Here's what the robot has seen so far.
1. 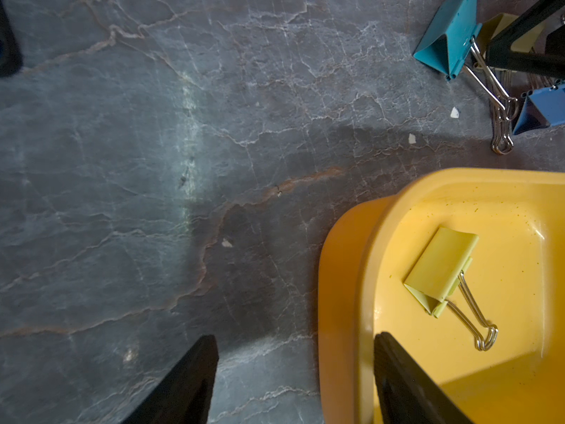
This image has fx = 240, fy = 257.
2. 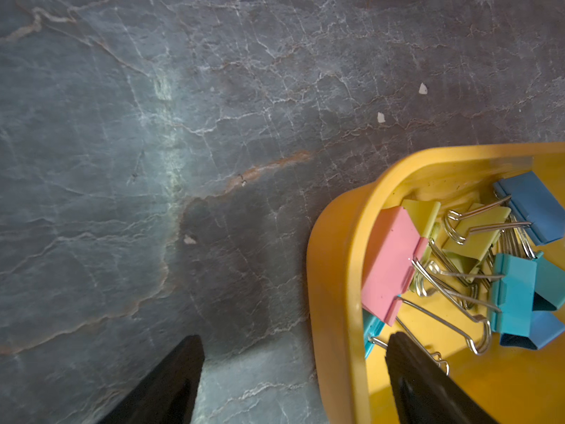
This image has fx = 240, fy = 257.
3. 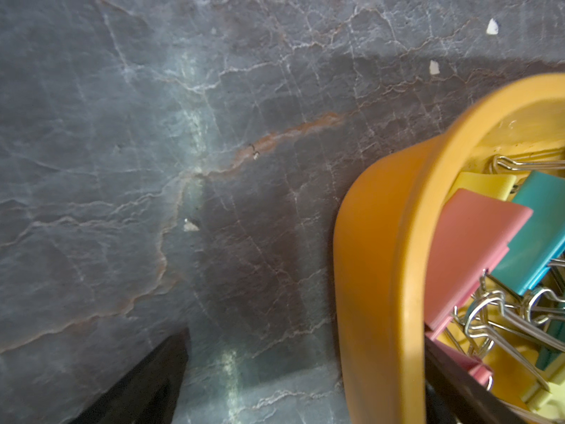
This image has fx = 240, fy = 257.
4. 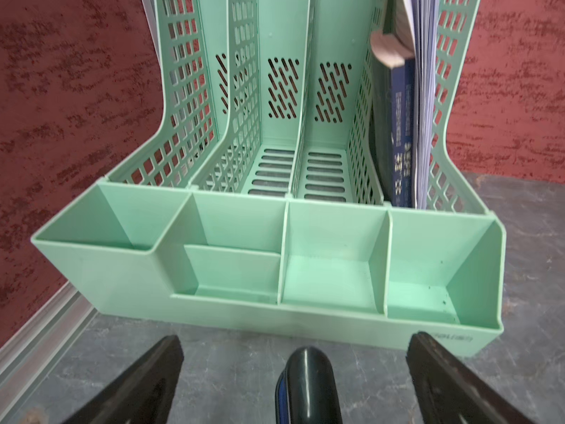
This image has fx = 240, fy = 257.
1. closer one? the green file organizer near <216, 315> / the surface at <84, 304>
The green file organizer near <216, 315> sits closer.
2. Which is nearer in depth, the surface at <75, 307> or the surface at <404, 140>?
The nearer one is the surface at <404, 140>.
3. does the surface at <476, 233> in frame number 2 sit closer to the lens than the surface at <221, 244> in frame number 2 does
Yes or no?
no
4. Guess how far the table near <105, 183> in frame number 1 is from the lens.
0.118 m.
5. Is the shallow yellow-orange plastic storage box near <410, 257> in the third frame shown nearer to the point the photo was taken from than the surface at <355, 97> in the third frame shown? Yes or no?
yes
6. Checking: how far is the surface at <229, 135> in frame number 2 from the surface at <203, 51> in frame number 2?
That's roughly 0.043 m.
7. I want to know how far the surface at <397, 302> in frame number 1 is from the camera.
0.158 m or so.
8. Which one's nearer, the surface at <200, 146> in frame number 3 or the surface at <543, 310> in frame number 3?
That's the surface at <200, 146> in frame number 3.
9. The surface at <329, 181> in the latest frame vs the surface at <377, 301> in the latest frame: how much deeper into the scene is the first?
By about 0.170 m.
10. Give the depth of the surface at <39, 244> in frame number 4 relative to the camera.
Roughly 0.164 m from the viewpoint.
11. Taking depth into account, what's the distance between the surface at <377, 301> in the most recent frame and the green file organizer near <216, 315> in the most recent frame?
0.132 m
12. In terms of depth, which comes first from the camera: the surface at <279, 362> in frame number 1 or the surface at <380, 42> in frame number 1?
The surface at <279, 362> in frame number 1 is the nearer one.
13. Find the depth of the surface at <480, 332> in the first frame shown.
I'd say 0.179 m.
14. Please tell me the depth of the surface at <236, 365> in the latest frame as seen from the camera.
It's roughly 0.190 m from the lens.
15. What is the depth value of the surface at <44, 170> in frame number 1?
About 0.111 m.
